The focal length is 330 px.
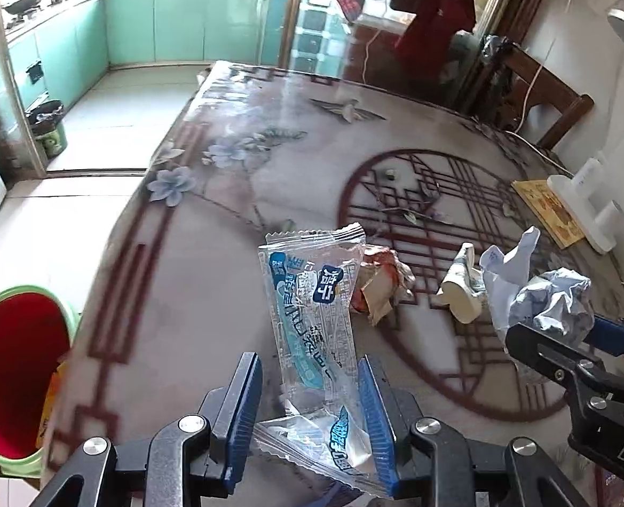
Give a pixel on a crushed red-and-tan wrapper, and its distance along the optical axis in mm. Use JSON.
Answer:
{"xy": [377, 283], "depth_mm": 250}

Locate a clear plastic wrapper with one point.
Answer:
(313, 323)

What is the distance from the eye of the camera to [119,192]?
4.288 ft

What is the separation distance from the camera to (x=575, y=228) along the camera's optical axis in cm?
49.2

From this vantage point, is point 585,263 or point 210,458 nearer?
point 210,458

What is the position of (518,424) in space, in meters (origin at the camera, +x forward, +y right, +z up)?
(0.256, 0.214, -0.170)

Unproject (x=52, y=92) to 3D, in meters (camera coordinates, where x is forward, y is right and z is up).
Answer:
(1.420, -1.638, 1.077)

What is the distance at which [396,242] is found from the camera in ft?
1.201

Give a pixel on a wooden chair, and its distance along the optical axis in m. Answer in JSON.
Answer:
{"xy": [545, 98], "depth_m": 0.688}

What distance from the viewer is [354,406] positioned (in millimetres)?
110

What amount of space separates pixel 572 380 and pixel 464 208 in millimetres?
375

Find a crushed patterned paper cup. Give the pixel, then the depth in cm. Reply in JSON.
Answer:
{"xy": [465, 288], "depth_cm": 28.2}

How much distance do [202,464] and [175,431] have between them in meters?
0.011

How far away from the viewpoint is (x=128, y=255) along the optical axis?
0.290 m

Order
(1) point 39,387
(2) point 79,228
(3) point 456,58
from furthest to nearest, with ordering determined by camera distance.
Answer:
(2) point 79,228 > (3) point 456,58 > (1) point 39,387

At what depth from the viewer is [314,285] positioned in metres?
0.124

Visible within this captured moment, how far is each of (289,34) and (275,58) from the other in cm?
146.1

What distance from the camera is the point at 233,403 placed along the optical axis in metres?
0.085

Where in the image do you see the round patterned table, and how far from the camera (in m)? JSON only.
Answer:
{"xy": [225, 248], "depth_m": 0.317}

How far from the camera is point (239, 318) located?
0.276m

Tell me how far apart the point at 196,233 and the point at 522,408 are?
15.35 inches

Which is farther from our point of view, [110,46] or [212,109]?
[110,46]

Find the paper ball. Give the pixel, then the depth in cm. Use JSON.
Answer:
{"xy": [551, 304], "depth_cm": 13.1}
